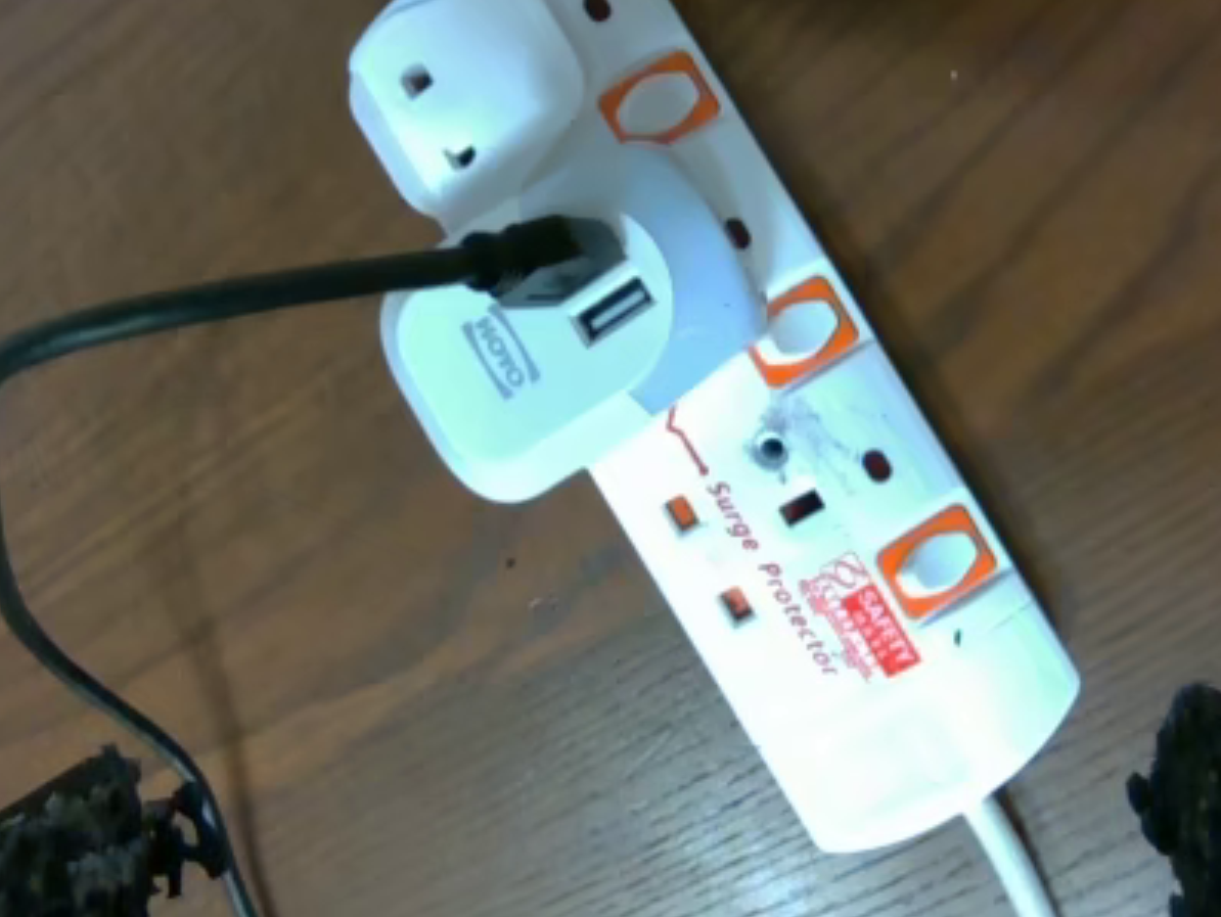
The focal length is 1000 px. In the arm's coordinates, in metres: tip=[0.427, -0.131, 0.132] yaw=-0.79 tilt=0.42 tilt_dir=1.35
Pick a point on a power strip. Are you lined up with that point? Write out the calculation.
Power strip: at (799, 513)
Going straight down, the gripper lands at: (747, 569)
Offset right in the picture ~ 0.011 m
Offset up in the picture ~ 0.012 m
Picture right, in the arm's axes = (cos(yaw), sin(yaw)) = (cos(-0.79), sin(-0.79)) = (0.704, -0.710)
Picture up, in the arm's axes = (-sin(yaw), cos(yaw)) = (0.710, 0.704)
Move = offset right * picture right + offset up * picture up = 0.011 * (0.704, -0.710) + 0.012 * (0.710, 0.704) = (0.016, 0.001) m
Goal = tip + move = (0.427, -0.131) + (0.016, 0.001) = (0.443, -0.130) m
Distance to move = sqrt(0.016**2 + 0.001**2) = 0.016 m
Lined up (within 0.02 m)? 0.016 < 0.02, so yes
